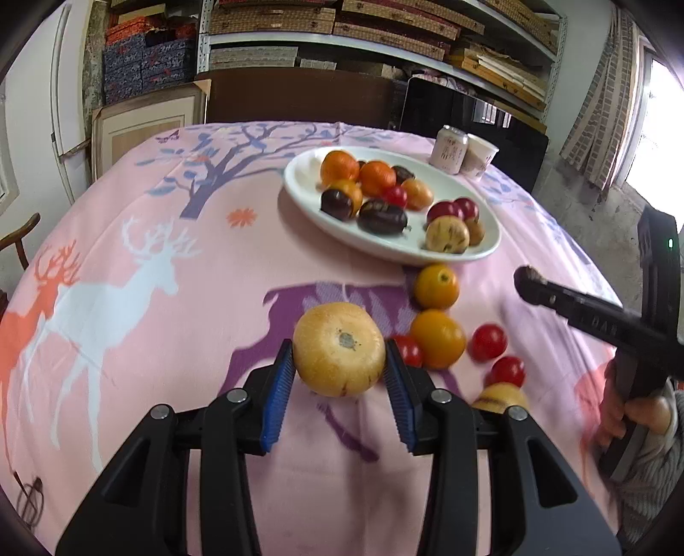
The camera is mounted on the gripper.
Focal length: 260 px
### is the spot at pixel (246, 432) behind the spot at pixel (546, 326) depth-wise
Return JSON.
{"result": false}

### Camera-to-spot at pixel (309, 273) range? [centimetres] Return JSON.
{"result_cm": 20.8}

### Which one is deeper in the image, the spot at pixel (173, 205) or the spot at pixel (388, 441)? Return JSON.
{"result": "spot at pixel (173, 205)"}

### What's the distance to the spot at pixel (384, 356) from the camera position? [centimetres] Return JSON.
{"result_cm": 10.5}

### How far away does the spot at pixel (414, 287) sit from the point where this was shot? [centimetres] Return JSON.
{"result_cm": 21.5}

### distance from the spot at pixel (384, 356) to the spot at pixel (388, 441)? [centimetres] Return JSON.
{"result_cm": 6.4}

